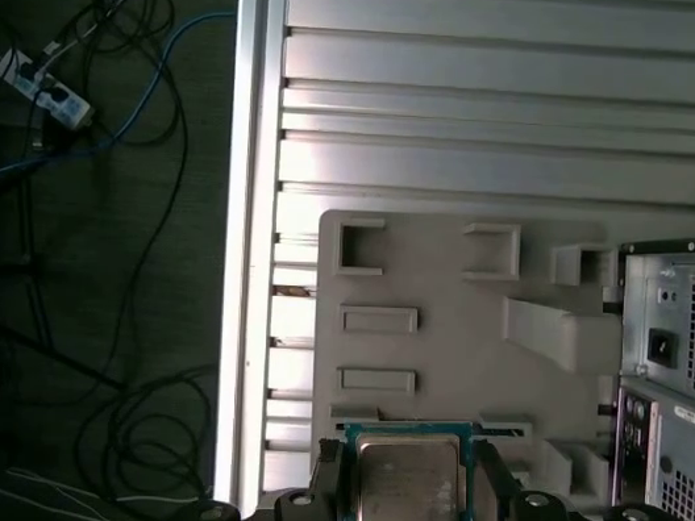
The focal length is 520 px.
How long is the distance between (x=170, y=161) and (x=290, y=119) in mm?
934

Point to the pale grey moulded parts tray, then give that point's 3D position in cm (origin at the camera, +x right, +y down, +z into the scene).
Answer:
(424, 280), at (5.8, 1.5, 39.0)

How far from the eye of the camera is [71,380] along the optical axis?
1.259 meters

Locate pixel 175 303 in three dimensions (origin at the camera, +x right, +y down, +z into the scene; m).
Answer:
(-0.406, 0.101, 1.250)

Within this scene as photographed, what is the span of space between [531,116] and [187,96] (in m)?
1.034

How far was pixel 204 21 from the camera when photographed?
1.243m

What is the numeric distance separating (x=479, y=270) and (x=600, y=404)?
0.143m

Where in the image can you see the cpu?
[407, 492]

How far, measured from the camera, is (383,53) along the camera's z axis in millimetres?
399

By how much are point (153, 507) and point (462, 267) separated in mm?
1188

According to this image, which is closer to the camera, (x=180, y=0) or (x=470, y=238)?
(x=470, y=238)

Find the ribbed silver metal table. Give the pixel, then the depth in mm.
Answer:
(516,84), 396 mm

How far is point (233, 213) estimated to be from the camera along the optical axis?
401mm

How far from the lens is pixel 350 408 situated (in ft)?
1.279

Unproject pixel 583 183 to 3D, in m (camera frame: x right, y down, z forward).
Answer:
(0.183, -0.060, 0.394)

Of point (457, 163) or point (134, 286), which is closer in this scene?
point (457, 163)

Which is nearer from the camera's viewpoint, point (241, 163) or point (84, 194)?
point (241, 163)

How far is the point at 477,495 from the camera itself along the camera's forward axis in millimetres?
140

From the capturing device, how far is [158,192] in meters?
1.250

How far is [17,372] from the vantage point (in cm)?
126.1
